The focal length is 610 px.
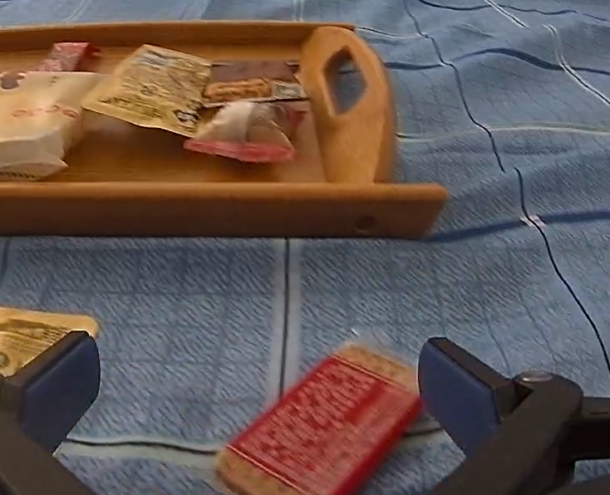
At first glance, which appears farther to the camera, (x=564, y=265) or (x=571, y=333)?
(x=564, y=265)

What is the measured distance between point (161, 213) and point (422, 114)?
188 mm

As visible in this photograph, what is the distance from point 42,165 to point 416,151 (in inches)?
7.21

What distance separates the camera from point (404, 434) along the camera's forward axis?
0.549ft

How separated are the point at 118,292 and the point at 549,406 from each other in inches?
6.47

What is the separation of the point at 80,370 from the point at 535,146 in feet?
0.923

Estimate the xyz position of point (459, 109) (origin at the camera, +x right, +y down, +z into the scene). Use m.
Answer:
(0.095, -0.083, 0.366)

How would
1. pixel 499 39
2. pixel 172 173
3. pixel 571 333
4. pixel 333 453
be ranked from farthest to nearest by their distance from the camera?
1. pixel 499 39
2. pixel 172 173
3. pixel 571 333
4. pixel 333 453

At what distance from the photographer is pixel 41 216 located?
0.227 meters

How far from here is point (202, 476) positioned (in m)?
0.156

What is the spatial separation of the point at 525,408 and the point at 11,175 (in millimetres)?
228

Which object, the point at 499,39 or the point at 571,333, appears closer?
the point at 571,333

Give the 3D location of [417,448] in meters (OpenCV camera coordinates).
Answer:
(0.031, 0.056, 0.164)

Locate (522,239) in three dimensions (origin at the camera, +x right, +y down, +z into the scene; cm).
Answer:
(9.1, -0.2, 25.0)

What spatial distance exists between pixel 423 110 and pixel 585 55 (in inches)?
8.23

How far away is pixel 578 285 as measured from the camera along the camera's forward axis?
0.747 ft

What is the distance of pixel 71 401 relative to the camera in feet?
0.376

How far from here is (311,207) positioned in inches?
9.21

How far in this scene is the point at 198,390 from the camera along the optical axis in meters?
0.183

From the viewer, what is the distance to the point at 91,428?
16.7 cm

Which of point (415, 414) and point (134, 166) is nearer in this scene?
point (415, 414)

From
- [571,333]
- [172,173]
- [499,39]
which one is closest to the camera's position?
[571,333]

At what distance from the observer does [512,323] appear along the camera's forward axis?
0.212 metres
